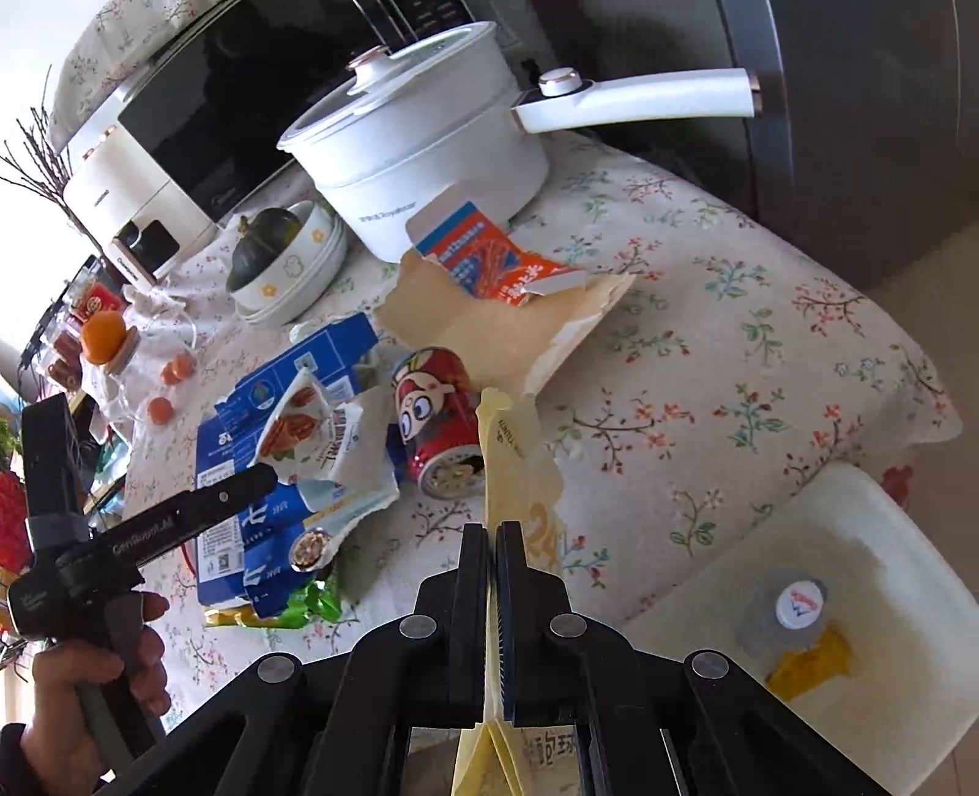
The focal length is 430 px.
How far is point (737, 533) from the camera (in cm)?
18.4
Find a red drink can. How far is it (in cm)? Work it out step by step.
Pixel: (436, 399)
Opposite edges: (427, 347), (453, 499)
Apparent span = sqrt((453 - 427)**2 + (499 - 347)**2) = 154 px
Actual span ~ 9.7 cm
Distance = focal length * actual span / apparent span = 430 * 9.7 / 154 = 27.1 cm
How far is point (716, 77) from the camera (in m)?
0.219
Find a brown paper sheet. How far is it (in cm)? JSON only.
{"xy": [511, 349], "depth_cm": 30.0}
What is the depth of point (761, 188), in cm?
36.8
